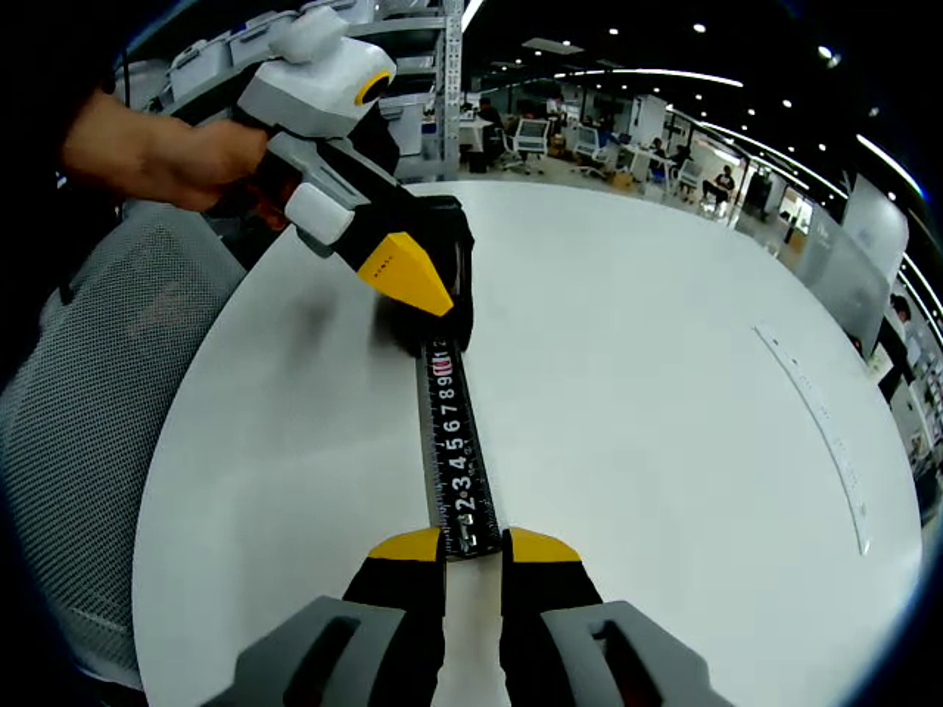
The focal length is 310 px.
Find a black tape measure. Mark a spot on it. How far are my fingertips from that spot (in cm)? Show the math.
Where the fingertips would meet: pixel (485, 517), depth ≈ 12.5 cm
Black tape measure: pixel (453, 449), depth ≈ 13.8 cm
Ahead = object depth − fingertip depth = 13.8 − 12.5 = 1.3 cm
Right of the fingertips ≈ -1.4 cm
Down from the fingertips ≈ -2.8 cm
Total distance = √(ahead² + right² + down²) = √(1.3² + (-1.4)² + (-2.8)²) = 3.4 cm
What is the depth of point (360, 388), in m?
0.175
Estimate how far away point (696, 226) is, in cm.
50.0
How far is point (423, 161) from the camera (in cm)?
85.1
